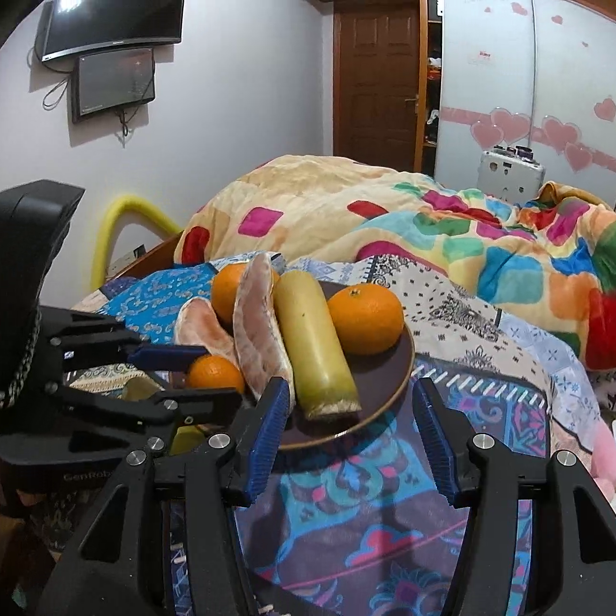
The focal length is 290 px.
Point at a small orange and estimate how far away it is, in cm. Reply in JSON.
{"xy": [366, 313], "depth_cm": 20.7}
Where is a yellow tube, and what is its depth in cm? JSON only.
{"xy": [124, 204], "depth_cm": 91.8}
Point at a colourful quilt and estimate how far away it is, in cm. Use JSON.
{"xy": [574, 268], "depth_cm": 44.9}
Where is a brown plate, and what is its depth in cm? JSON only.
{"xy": [382, 375], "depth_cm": 20.6}
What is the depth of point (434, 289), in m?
0.379
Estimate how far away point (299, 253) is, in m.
0.507
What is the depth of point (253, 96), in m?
1.441
